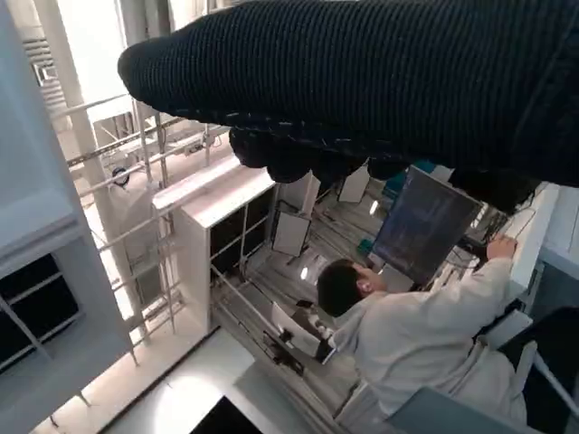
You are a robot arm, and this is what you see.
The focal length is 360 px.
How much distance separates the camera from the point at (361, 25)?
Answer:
Approx. 6.1cm
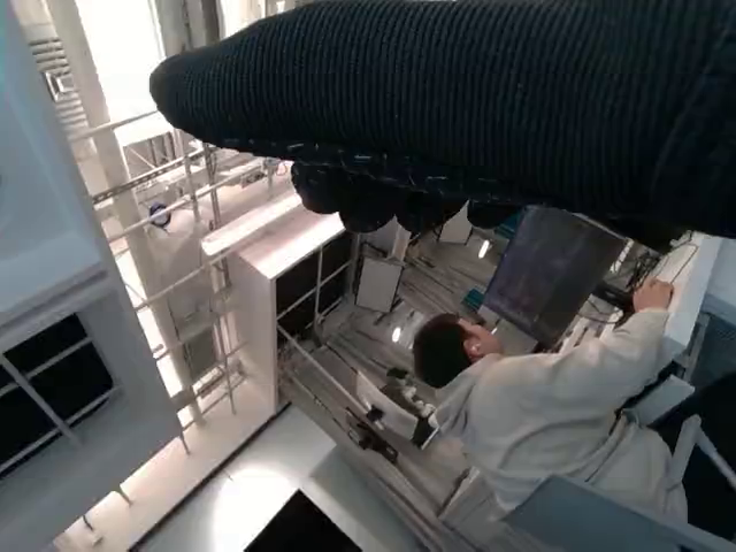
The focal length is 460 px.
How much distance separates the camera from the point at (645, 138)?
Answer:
Approx. 5.4cm
